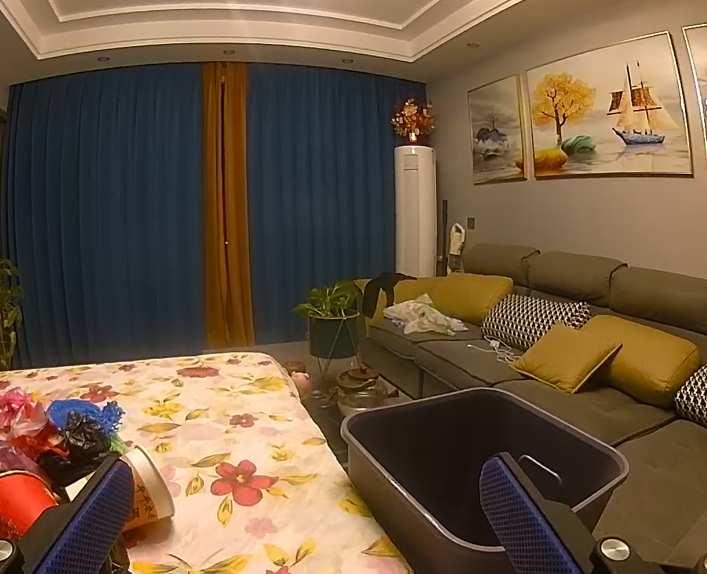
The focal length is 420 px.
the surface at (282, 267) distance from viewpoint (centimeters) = 343
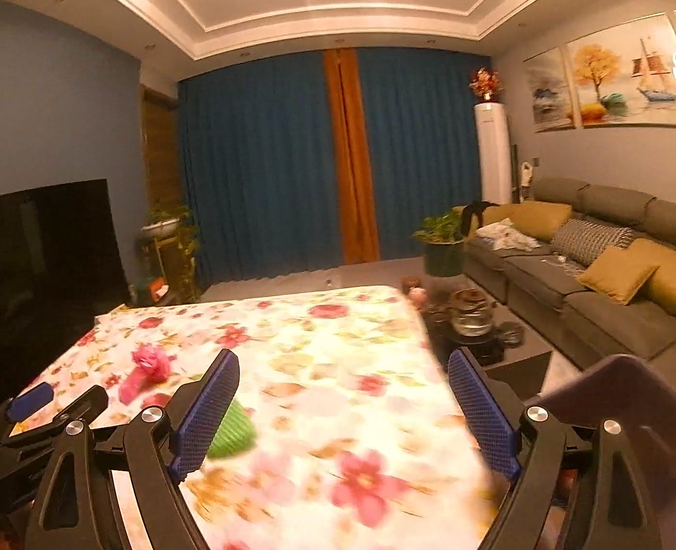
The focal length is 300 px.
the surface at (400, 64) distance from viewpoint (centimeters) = 267
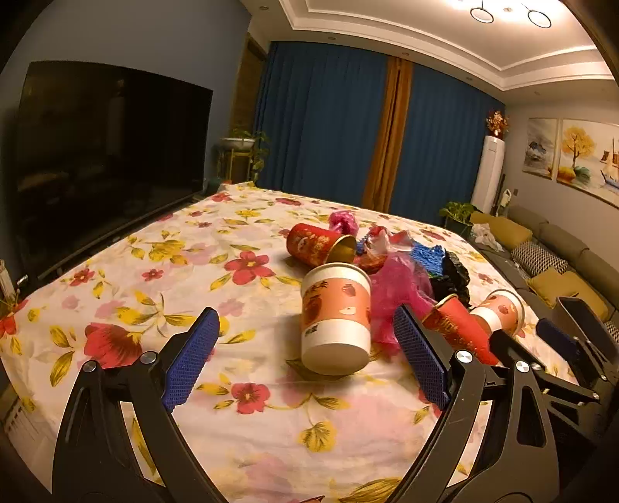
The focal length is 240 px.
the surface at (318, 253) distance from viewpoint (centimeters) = 31
